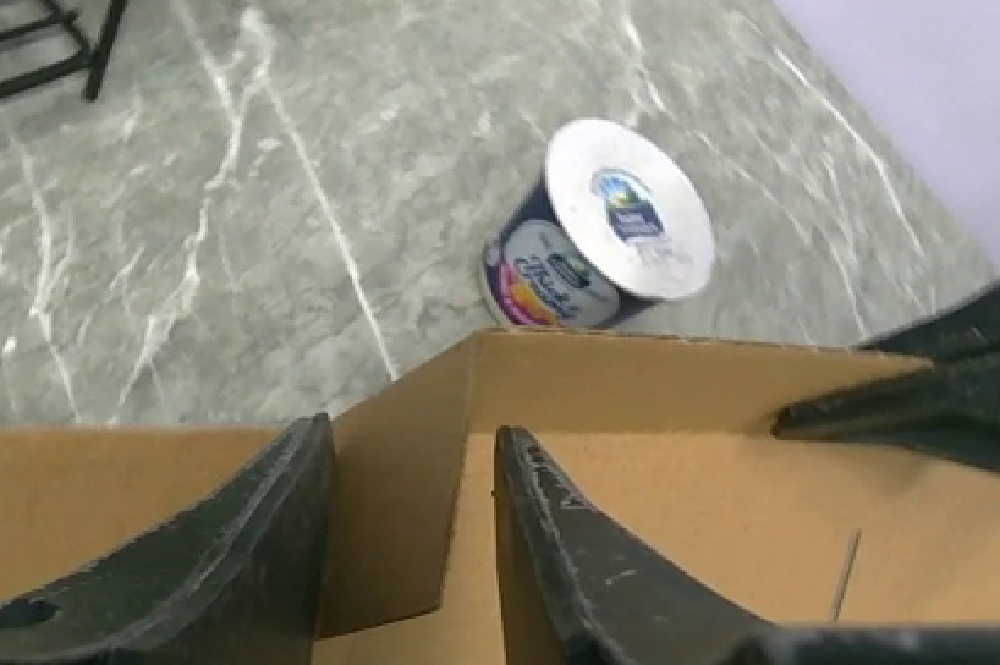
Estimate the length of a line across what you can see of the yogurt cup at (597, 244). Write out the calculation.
Physical span ≈ 6.3 cm
Endpoints: (525, 200), (684, 297)
Apparent span = √((684 - 525)² + (297 - 200)²) = 186 px
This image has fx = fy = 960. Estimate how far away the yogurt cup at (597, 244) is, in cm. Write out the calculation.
Distance from the camera = focal length × physical span / apparent span = 960 × 6.3 / 186 = 32.5 cm
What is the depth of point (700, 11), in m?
0.55
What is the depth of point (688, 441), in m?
0.23
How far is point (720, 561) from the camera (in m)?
0.24
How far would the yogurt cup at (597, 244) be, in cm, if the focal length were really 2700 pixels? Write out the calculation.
Distance from the camera = focal length × physical span / apparent span = 2700 × 6.3 / 186 = 91.5 cm
